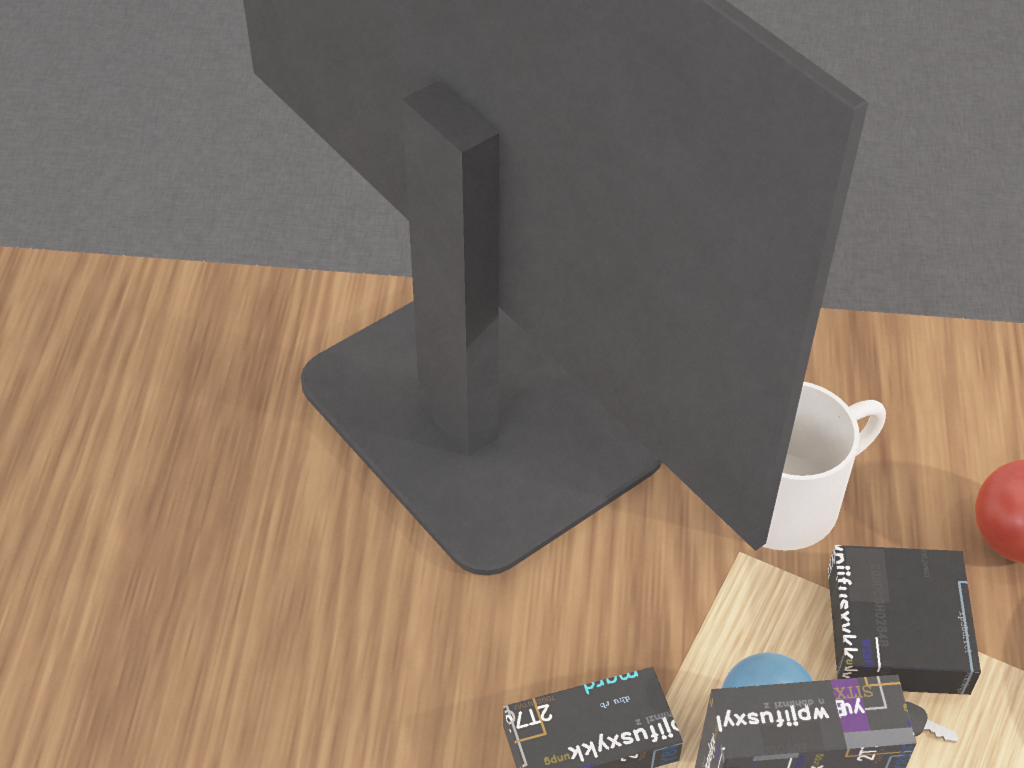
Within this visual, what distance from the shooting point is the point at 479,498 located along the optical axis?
3.423 ft

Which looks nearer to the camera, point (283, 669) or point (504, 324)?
point (283, 669)

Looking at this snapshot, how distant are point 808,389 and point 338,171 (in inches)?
58.90

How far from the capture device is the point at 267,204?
236.5 centimetres

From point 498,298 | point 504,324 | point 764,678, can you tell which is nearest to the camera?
point 764,678

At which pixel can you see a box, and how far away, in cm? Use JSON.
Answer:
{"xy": [904, 617], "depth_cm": 96.7}

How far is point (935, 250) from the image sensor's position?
231.5cm

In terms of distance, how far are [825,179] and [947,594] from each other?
1.325ft

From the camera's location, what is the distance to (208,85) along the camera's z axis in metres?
2.534

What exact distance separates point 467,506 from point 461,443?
0.155 feet

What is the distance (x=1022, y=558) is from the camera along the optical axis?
1001 millimetres

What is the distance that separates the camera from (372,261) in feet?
7.522

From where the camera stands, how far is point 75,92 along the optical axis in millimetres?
2521

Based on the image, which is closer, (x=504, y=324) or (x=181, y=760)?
(x=181, y=760)

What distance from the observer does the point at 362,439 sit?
3.522 feet

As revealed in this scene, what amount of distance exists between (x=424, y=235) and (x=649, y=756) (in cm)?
33.0

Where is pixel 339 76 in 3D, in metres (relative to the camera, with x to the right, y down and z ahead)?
(-0.108, -0.192, 1.002)

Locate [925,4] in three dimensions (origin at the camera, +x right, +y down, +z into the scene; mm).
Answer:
(691, -634, 2680)
